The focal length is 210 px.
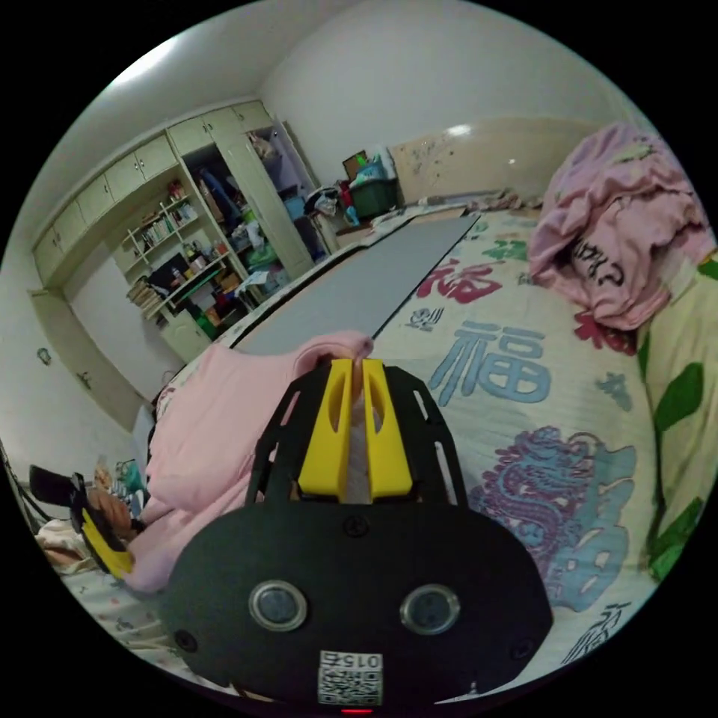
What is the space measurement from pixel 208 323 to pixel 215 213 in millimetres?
1624

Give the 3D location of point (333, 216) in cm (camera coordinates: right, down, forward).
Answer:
(-32.7, -187.5, 232.0)

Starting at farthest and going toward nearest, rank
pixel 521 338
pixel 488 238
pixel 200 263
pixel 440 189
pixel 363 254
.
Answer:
1. pixel 200 263
2. pixel 440 189
3. pixel 363 254
4. pixel 488 238
5. pixel 521 338

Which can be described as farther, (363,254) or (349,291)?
(363,254)

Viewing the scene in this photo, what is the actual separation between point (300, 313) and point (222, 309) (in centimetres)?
297.4

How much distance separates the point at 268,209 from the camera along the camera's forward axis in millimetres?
2458

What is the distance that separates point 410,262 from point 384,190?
190.0 centimetres

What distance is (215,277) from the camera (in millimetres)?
2569

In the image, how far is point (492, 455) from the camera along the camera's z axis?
0.612 ft

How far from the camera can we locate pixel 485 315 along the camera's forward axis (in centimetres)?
34.9

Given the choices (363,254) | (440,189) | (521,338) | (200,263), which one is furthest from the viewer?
(200,263)

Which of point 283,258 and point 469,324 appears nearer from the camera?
point 469,324

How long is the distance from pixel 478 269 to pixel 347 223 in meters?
2.521

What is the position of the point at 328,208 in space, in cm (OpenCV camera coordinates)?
(-37.0, -190.6, 218.4)

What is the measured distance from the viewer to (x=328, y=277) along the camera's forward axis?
0.938 meters

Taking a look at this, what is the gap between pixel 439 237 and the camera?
818mm

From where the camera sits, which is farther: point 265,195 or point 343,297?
point 265,195

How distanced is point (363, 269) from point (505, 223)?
737mm

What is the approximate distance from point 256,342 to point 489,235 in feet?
3.256

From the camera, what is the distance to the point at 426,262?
0.635 m

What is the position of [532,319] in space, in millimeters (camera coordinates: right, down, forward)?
(307, -75, 293)

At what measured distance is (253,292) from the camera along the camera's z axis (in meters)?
2.772

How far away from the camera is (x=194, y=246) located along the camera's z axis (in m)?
2.396
